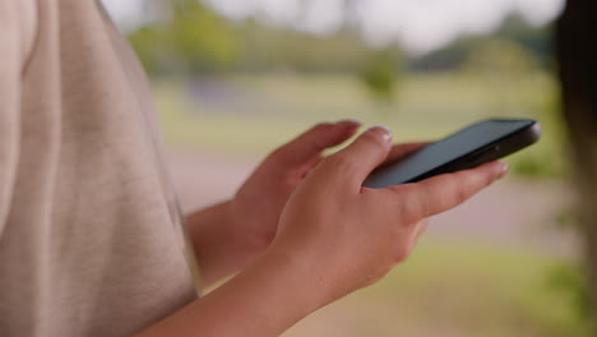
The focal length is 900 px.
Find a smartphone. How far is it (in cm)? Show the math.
Position in the image: (459, 151)
Opposite edges: (364, 184), (540, 125)
Span in the image = √((540 − 364)² + (184 − 125)²) = 186 px
Real span ≈ 12.5 cm
Distance from the camera = focal length × real span ÷ span in the image = 900 × 12.5 ÷ 186 = 60.5 cm
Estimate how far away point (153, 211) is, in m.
0.54
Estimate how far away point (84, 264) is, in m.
0.53
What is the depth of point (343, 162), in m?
0.55
